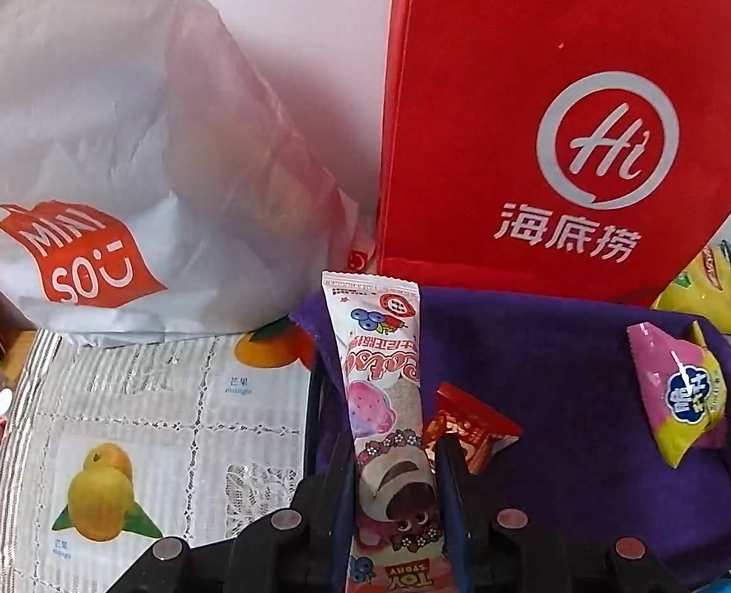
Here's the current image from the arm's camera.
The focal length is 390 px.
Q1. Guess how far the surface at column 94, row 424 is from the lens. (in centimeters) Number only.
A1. 20.9

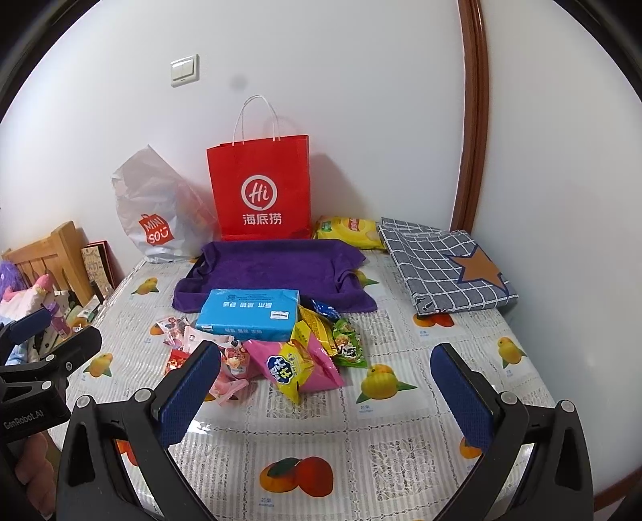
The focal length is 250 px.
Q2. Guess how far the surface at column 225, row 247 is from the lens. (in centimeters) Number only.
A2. 57.8

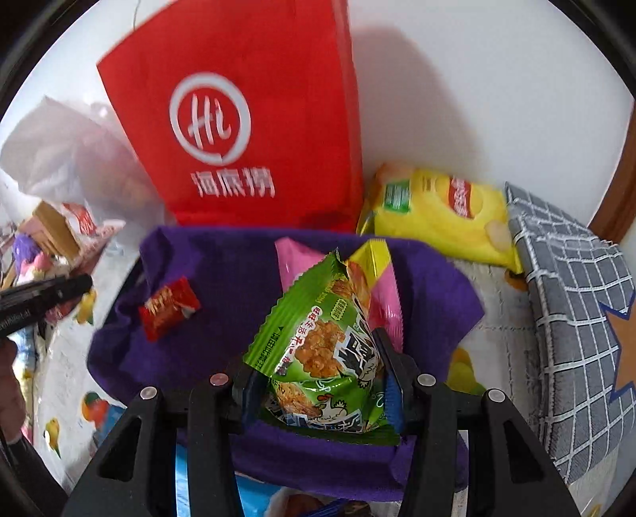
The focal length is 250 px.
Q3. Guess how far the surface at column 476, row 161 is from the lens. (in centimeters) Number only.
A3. 24.8

